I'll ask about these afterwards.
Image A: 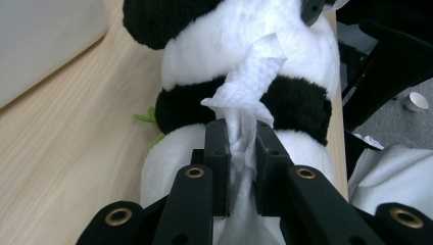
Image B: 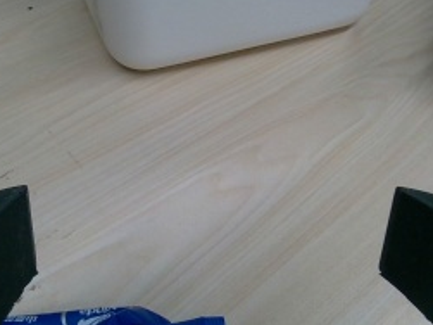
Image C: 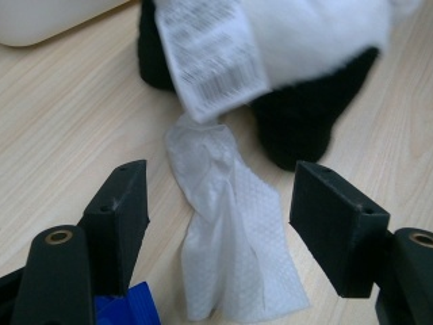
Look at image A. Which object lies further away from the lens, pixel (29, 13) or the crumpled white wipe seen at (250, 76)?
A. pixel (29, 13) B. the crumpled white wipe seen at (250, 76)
A
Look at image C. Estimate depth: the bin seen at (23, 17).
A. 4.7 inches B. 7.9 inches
B
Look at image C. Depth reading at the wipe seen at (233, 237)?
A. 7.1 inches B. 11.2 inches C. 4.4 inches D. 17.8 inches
A
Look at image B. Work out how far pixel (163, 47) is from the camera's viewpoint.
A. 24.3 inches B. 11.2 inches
B
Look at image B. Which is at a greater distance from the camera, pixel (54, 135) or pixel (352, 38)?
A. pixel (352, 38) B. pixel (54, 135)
A
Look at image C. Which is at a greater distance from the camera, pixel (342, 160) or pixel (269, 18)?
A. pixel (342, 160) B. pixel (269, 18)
A
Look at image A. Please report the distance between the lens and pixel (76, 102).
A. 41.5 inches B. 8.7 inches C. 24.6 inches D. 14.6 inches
B
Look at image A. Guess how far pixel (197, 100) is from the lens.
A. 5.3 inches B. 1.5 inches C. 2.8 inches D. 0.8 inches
A
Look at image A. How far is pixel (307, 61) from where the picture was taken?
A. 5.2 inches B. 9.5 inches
A
